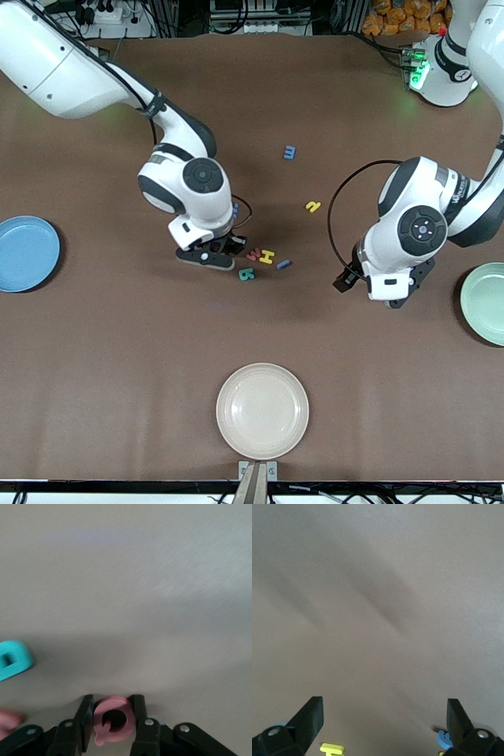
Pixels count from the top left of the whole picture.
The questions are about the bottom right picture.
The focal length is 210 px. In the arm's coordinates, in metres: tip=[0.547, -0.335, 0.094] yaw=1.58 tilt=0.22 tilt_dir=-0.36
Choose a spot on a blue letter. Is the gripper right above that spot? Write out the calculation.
Blue letter: pixel (443, 739)
Where the gripper would land: (397, 655)
Gap right in the picture ≈ 0.061 m
Gap up in the picture ≈ -0.115 m
Picture right, in the arm's axes = (cos(yaw), sin(yaw)) = (cos(1.58), sin(1.58)) = (-0.009, 1.000)
Picture up, in the arm's axes = (-sin(yaw), cos(yaw)) = (-1.000, -0.009)
Move = gap right × picture right + gap up × picture up = 0.061 × (-0.009, 1.000) + (-0.115) × (-1.000, -0.009) = (0.114, 0.062) m
Target = tip + move = (0.547, -0.335) + (0.114, 0.062) = (0.661, -0.273) m
Length of the move = √(0.114² + 0.062²) = 0.130 m
Lined up (within 0.02 m)? 0.130 ≥ 0.02, so no
